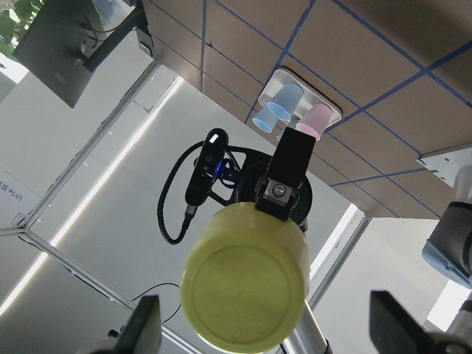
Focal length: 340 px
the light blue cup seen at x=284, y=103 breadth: 0.065 m
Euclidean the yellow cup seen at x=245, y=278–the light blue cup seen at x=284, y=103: 0.790 m
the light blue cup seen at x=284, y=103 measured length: 0.102 m
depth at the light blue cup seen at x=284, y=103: 0.918 m
